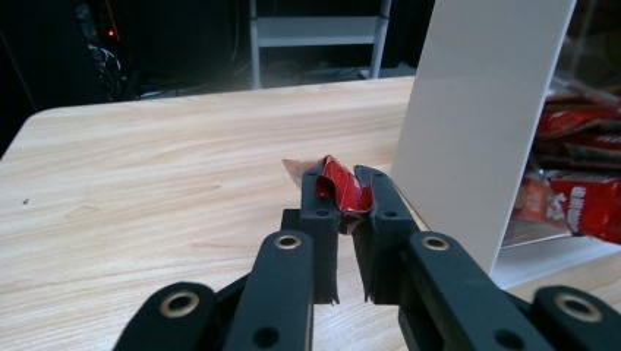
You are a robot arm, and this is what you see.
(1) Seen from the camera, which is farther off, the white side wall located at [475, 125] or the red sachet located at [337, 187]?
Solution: The white side wall
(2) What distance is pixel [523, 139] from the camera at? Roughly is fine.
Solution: 16 centimetres
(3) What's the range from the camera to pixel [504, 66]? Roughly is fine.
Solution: 16 centimetres
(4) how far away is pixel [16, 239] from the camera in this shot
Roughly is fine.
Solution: 22 centimetres
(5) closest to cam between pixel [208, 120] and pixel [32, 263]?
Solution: Pixel [32, 263]
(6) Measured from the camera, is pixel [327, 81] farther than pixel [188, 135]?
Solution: Yes
